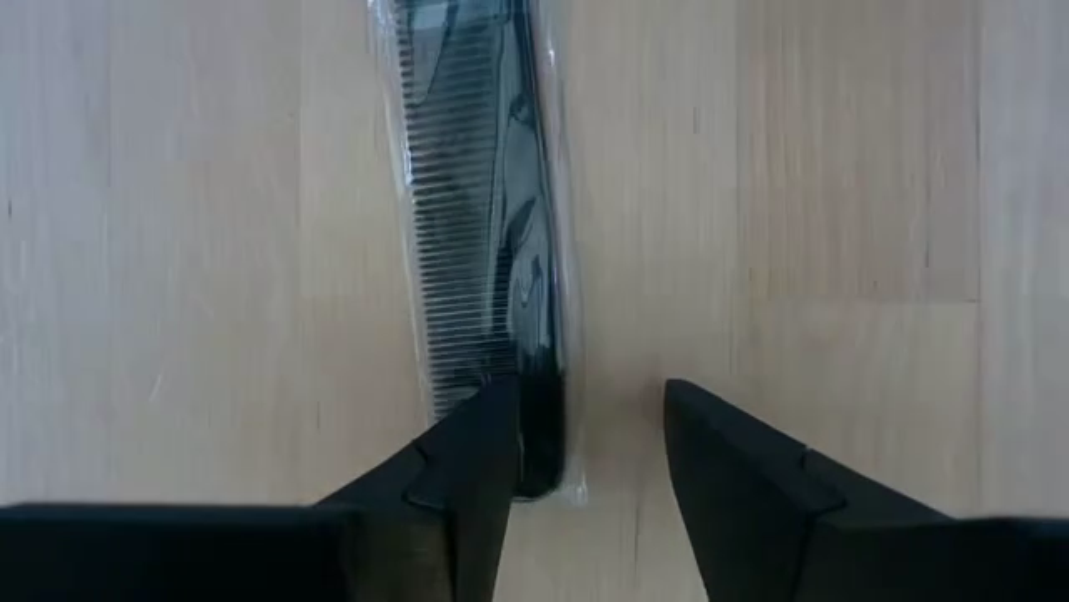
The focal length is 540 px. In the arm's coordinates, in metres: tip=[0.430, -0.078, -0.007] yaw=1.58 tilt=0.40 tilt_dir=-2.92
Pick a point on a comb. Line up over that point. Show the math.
Comb: pixel (538, 417)
Spot straight below the gripper: (589, 401)
Gap right in the picture ~ -0.010 m
Gap up in the picture ~ -0.003 m
Picture right, in the arm's axes = (cos(yaw), sin(yaw)) = (cos(1.58), sin(1.58)) = (-0.009, 1.000)
Picture up, in the arm's axes = (-sin(yaw), cos(yaw)) = (-1.000, -0.009)
Move = gap right * picture right + gap up * picture up = -0.010 * (-0.009, 1.000) + (-0.003) * (-1.000, -0.009) = (0.003, -0.010) m
Target = tip + move = (0.430, -0.078) + (0.003, -0.010) = (0.433, -0.088) m
Length of the move = sqrt(0.003**2 + (-0.010)**2) = 0.010 m
Lined up before moving (within 0.02 m)? 0.010 < 0.02, so yes
